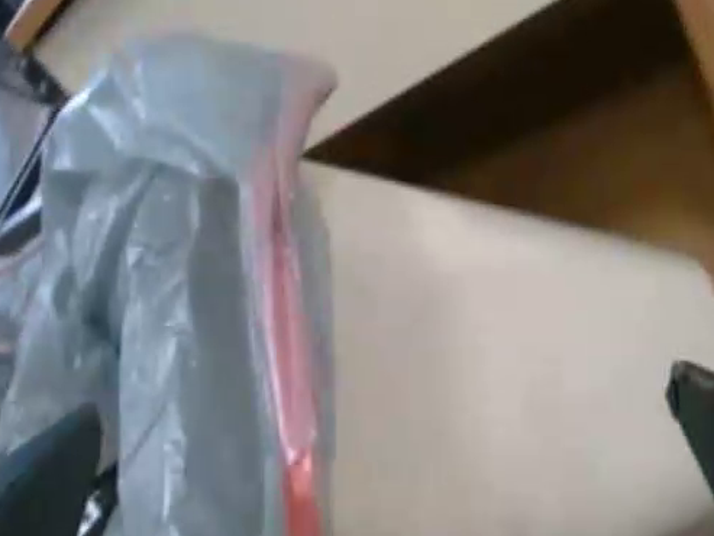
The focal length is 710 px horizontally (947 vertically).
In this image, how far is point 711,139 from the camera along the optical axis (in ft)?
1.826

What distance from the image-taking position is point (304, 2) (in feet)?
1.362

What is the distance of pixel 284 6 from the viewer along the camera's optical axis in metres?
0.421

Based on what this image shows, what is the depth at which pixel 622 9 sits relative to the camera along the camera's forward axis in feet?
2.292

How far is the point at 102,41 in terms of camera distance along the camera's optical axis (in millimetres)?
468

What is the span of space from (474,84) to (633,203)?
26.9 centimetres

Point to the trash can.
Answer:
(504, 417)

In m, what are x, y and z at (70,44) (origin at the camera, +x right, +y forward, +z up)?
(-0.194, 0.477, 0.113)

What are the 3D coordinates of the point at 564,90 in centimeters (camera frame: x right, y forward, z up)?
(19.8, 69.5, 12.8)

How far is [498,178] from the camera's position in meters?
0.697

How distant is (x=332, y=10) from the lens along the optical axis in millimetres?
416

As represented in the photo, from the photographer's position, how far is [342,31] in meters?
0.423
